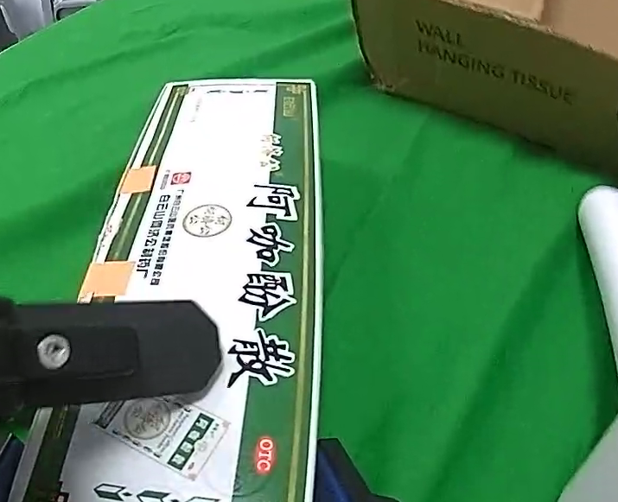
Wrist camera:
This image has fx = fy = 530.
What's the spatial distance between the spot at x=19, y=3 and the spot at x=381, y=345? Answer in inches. Best guess: 90.7 in.
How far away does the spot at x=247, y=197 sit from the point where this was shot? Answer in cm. That's 15.2 cm.
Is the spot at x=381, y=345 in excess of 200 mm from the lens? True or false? False.
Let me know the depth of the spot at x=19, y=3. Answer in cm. The depth is 180.8 cm.
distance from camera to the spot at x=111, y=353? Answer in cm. Somewhere near 8.1 cm.
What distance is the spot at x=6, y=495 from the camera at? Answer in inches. Close to 3.3 in.
